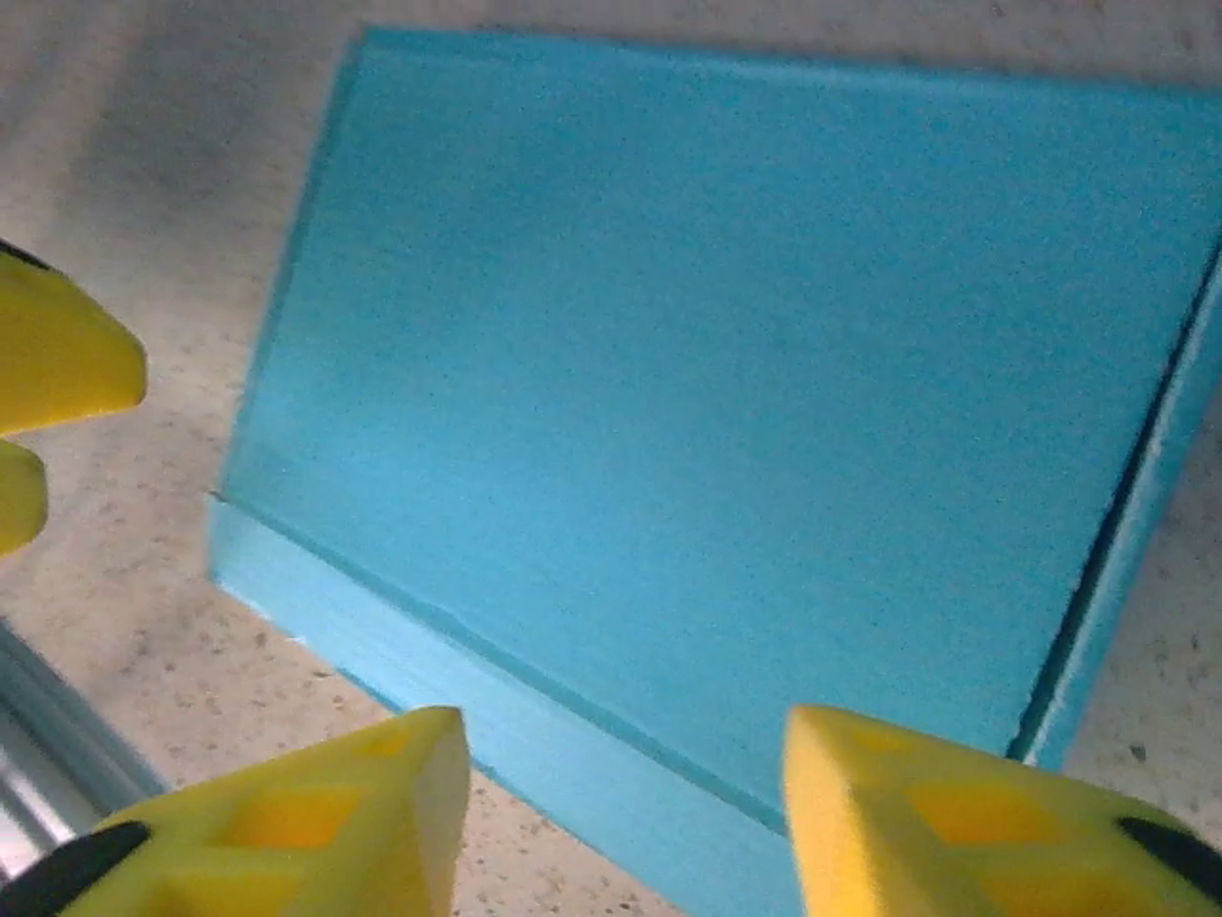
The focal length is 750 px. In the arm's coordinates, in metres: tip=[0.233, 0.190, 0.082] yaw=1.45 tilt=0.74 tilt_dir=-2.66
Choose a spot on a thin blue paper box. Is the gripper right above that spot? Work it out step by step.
Thin blue paper box: at (697, 392)
Spot straight below the gripper: (738, 689)
Offset right in the image: about -0.006 m
Offset up in the image: about 0.054 m
Image right, in the arm's axes = (cos(yaw), sin(yaw)) = (cos(1.45), sin(1.45)) = (0.121, 0.993)
Image up, in the arm's axes = (-sin(yaw), cos(yaw)) = (-0.993, 0.121)
Move = offset right * image right + offset up * image up = -0.006 * (0.121, 0.993) + 0.054 * (-0.993, 0.121) = (-0.054, 0.001) m
New position = tip + move = (0.233, 0.190) + (-0.054, 0.001) = (0.179, 0.191) m
Distance to move = sqrt((-0.054)^2 + 0.001^2) = 0.054 m
Lined up (within 0.02 m)? 0.054 >= 0.02, so no
